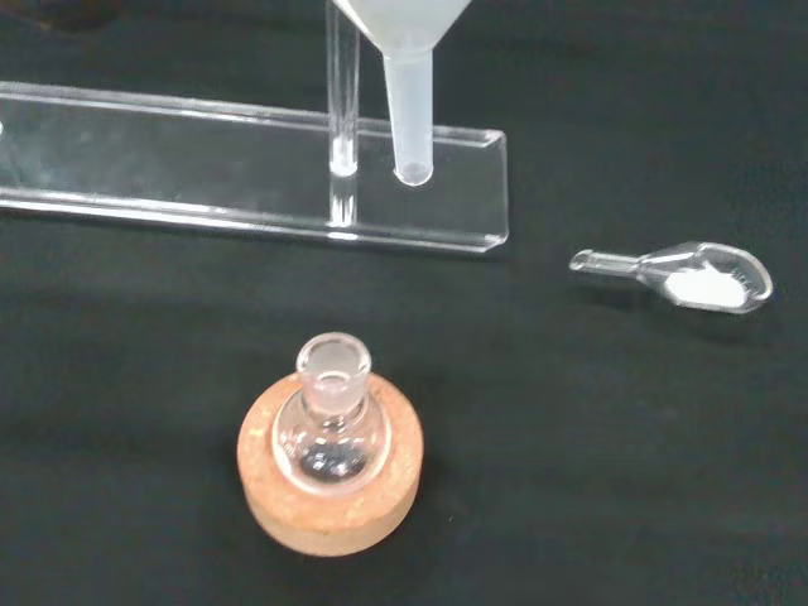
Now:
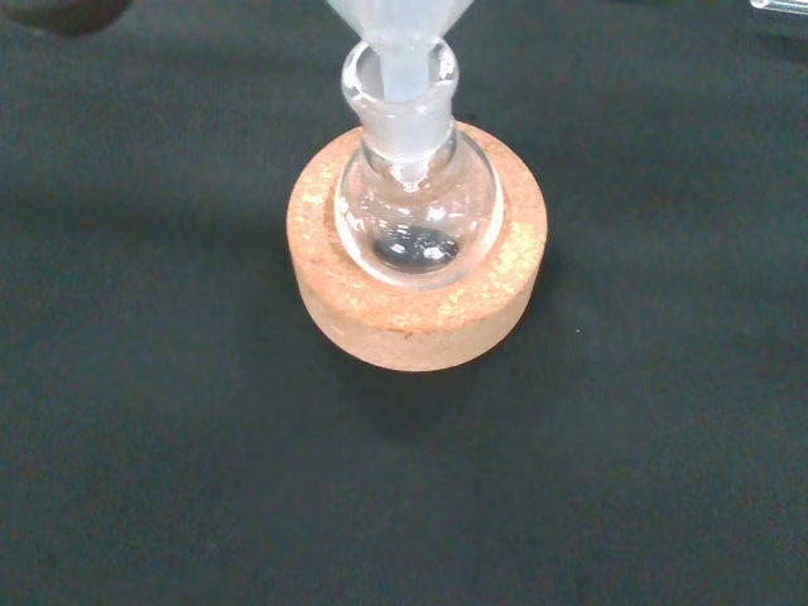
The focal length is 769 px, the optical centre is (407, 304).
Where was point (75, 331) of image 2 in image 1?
[74, 535]
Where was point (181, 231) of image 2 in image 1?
[156, 451]
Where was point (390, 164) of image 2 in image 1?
[311, 416]
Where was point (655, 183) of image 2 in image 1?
[506, 402]
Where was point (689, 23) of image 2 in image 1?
[531, 278]
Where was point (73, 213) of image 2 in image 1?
[73, 440]
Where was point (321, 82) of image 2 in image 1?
[263, 330]
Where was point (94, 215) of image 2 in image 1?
[89, 440]
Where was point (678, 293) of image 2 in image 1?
[522, 487]
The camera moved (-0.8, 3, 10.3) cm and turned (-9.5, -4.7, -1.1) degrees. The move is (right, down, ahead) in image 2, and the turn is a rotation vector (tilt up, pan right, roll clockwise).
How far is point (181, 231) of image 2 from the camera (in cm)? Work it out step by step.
Match in image 1: (156, 451)
Lens distortion: small
Corrected for the turn = (156, 451) rotated by (9.5, 4.7, 1.1) degrees = (226, 316)
Disparity in y = 316 - 231 = 85 px
Pixels from centre = 316 - 304 = 12 px
Depth = (focal length * move down - pixels from centre * move ahead) / disparity = (769 * 3 - 12 * 10.3) / 85 = (2307 - 123.6) / 85 = 2183.4 / 85 = 25.7 cm
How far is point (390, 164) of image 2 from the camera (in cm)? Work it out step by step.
Match in image 1: (311, 416)
Lens distortion: small
Corrected for the turn = (311, 416) rotated by (9.5, 4.7, 1.1) degrees = (374, 286)
Disparity in y = 286 - 164 = 122 px
Pixels from centre = 286 - 304 = -18 px
Depth = (focal length * move down - pixels from centre * move ahead) / disparity = (769 * 3 - (-18) * 10.3) / 122 = (2307 - (-185.4)) / 122 = 2492.4 / 122 = 20.4 cm
